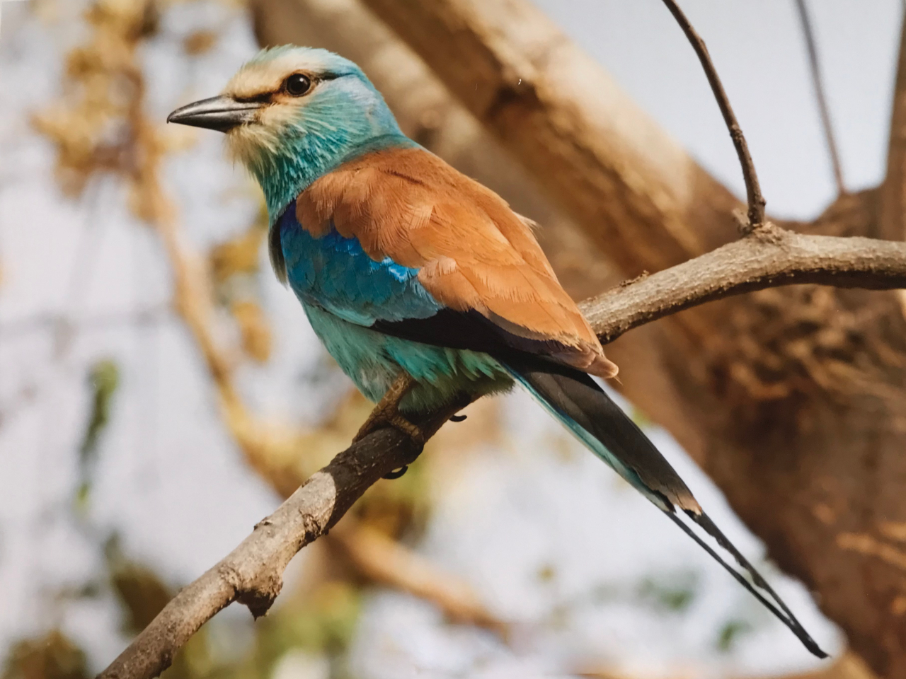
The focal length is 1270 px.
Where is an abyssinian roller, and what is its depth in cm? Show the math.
Position in the image: (426, 272)
Edge pixels: (231, 83), (820, 653)
Apparent span = √((820 − 231)² + (653 − 83)²) = 820 px
True span ≈ 29.0 cm
Depth = focal length × true span / apparent span = 1270 × 29.0 / 820 = 44.9 cm
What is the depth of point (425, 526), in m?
0.619
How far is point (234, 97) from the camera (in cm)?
50.4
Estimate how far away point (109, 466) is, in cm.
59.4
